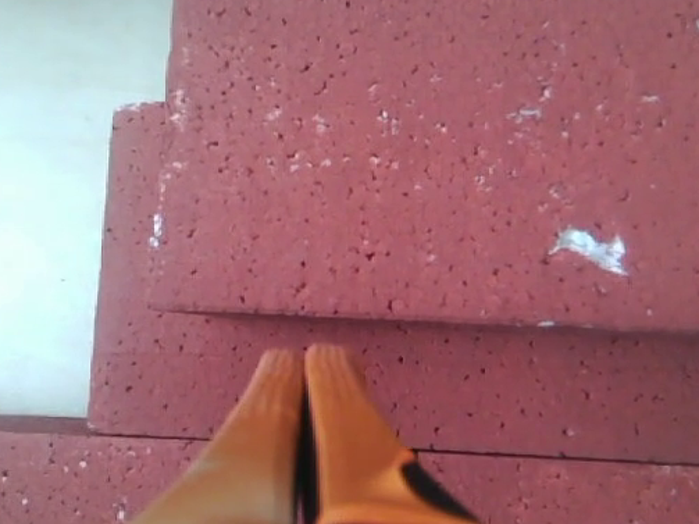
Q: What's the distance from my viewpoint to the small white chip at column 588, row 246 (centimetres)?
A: Depth: 17.6 centimetres.
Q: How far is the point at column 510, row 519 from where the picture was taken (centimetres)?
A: Its depth is about 21.6 centimetres.
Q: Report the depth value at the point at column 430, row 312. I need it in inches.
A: Around 7.0 inches.
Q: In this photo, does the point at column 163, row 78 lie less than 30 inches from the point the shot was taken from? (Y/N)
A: Y
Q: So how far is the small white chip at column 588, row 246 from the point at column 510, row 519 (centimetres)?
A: 9.1 centimetres
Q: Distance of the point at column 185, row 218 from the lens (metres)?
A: Its depth is about 0.187 metres.
